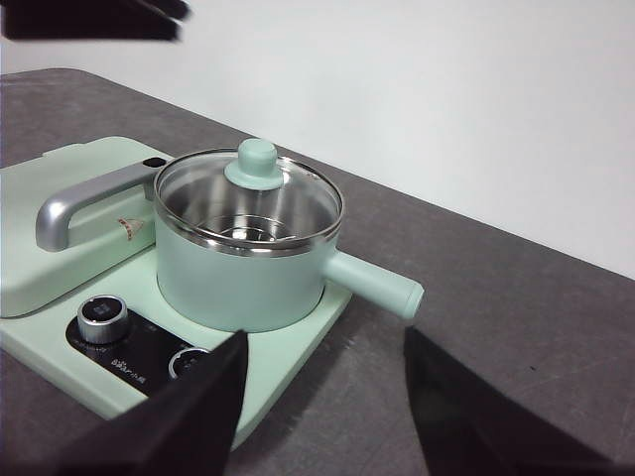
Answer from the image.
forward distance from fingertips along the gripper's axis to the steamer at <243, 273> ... 19.2 centimetres
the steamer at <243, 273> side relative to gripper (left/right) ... left
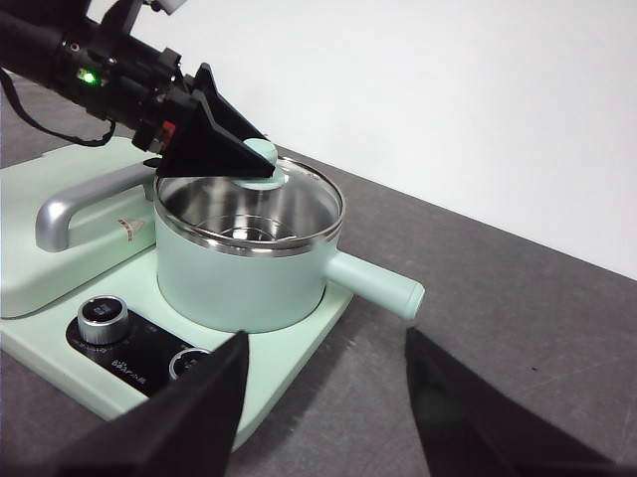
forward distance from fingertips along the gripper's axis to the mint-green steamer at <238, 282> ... 19.4 centimetres
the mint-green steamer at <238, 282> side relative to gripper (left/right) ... left
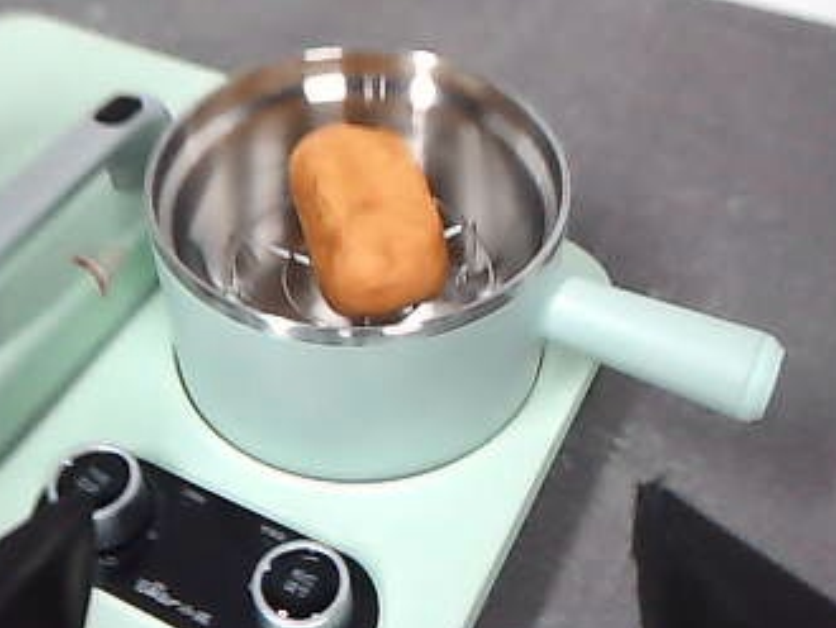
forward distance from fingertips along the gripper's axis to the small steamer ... 31.4 centimetres
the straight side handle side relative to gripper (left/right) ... right
